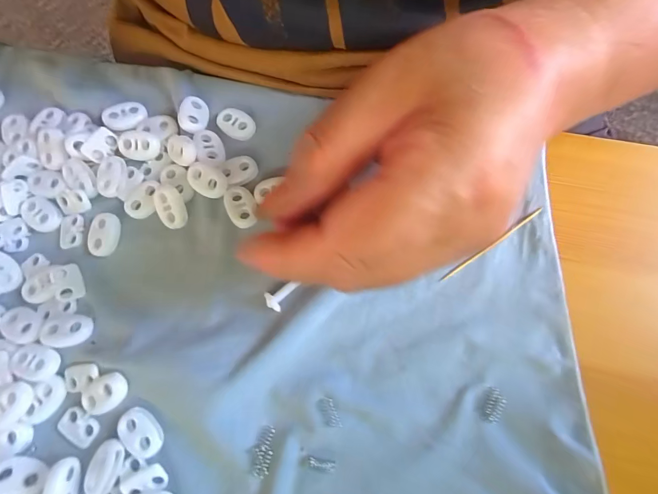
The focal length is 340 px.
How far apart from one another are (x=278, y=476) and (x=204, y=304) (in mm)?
83

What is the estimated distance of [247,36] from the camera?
0.171 m

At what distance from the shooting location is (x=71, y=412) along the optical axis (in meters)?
0.157

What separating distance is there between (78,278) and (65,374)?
0.045 metres

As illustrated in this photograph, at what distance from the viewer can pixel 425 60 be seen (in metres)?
0.097

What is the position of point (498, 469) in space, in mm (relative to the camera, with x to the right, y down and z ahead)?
(72, 94, 143)

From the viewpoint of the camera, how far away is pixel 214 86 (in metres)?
0.193

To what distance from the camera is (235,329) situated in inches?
6.22

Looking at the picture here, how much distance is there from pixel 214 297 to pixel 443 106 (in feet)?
0.430

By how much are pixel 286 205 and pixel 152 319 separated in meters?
0.103

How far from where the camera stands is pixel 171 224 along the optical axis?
0.562ft

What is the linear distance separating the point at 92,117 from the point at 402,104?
0.184 meters

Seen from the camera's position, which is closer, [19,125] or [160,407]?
[160,407]

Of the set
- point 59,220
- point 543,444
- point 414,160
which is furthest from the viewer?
point 59,220

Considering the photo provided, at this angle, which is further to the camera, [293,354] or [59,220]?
[59,220]

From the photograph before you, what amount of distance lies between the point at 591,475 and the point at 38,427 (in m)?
0.241

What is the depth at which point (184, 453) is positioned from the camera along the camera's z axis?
0.148 meters

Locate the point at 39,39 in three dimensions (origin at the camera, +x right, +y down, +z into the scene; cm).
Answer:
(-75.7, -54.2, 88.0)

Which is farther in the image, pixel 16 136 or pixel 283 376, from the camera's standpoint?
pixel 16 136

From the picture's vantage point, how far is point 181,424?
14.9 cm

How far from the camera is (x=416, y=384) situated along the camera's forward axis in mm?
153

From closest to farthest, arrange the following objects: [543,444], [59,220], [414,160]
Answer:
1. [414,160]
2. [543,444]
3. [59,220]

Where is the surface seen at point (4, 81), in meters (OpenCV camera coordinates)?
(-0.192, -0.098, 0.199)
